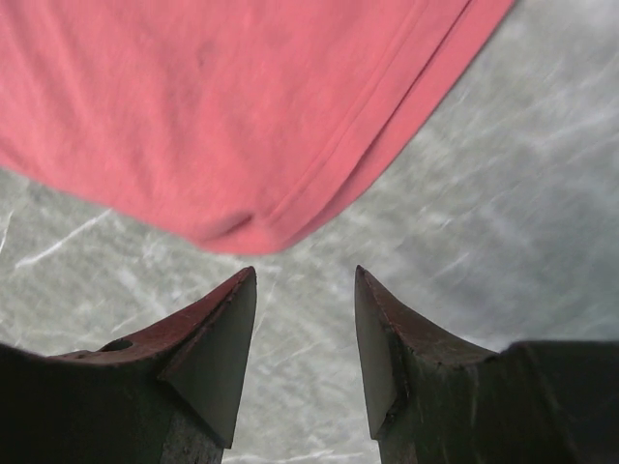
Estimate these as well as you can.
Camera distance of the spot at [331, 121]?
0.202m or so.
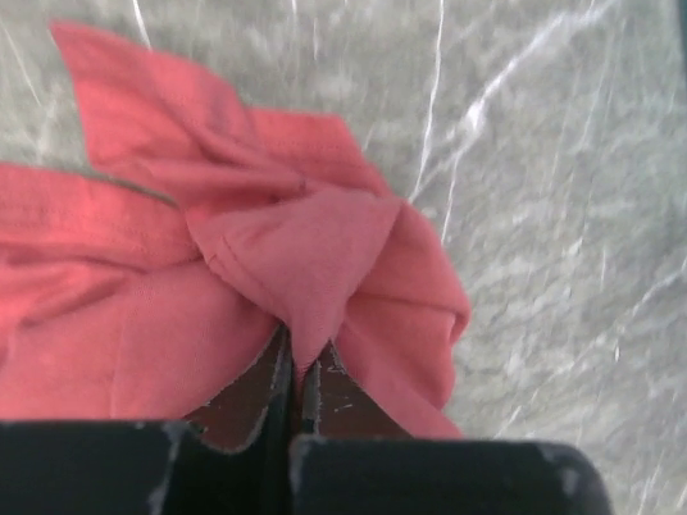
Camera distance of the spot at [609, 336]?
0.323m or so.
